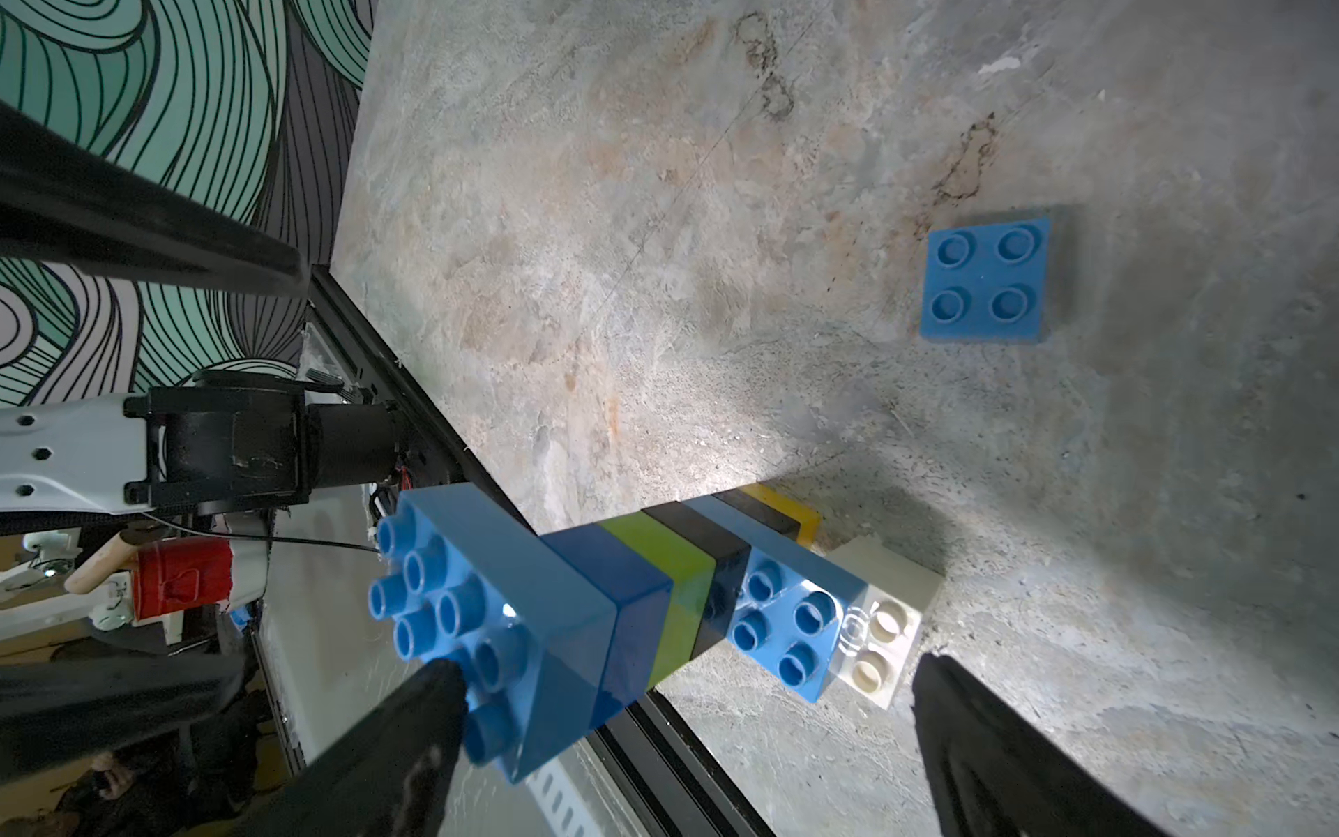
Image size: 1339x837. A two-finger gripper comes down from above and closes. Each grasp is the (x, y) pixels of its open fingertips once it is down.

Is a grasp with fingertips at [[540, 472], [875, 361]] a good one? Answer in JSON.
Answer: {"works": false, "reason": "finger_hits_object"}

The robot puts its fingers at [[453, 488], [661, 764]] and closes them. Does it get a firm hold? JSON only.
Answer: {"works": true}

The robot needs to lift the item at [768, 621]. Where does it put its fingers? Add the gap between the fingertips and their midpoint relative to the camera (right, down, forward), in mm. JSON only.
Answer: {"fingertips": [[467, 453], [658, 760]], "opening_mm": 88, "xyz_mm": [-33, 38, 116]}

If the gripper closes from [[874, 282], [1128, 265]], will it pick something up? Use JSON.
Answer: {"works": true}

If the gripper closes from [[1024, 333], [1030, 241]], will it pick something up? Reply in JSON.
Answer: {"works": false, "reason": "too_narrow"}

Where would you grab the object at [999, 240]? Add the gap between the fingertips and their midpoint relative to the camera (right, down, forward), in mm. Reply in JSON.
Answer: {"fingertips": [[895, 296], [1092, 282]], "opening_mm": 53, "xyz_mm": [97, -37, 151]}

